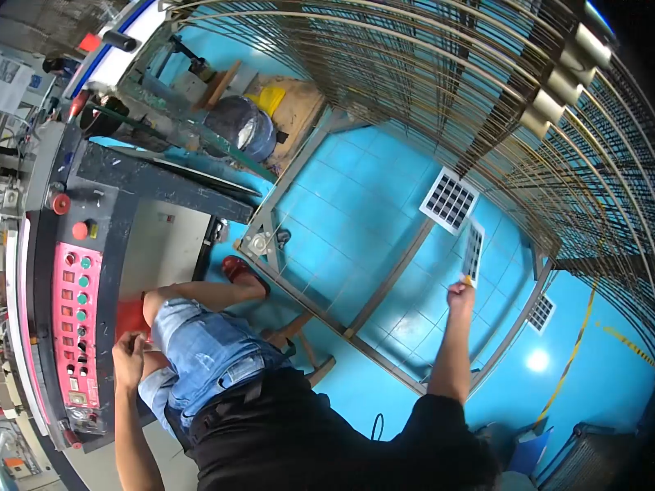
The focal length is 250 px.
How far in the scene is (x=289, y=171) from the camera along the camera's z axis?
884 millimetres

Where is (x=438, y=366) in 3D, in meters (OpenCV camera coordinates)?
(0.233, 0.240, 0.431)

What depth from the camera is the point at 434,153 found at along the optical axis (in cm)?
69.5

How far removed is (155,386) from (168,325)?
0.690 ft

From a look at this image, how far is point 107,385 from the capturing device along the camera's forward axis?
0.417m

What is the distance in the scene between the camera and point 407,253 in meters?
0.778

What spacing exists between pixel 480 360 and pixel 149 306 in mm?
1060

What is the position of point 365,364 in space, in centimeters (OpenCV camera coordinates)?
(17.9, 51.7, 100.6)

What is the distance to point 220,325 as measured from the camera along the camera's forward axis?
43.1 cm

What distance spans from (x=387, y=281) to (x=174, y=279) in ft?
2.629

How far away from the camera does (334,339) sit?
3.320 ft

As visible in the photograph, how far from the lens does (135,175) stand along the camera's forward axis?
0.419 m

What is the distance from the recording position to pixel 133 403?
276mm

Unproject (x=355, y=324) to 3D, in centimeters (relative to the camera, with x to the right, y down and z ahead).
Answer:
(9.2, 25.0, 76.5)

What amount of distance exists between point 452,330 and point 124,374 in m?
0.674

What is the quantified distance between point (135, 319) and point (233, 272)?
478mm

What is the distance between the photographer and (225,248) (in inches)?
43.04
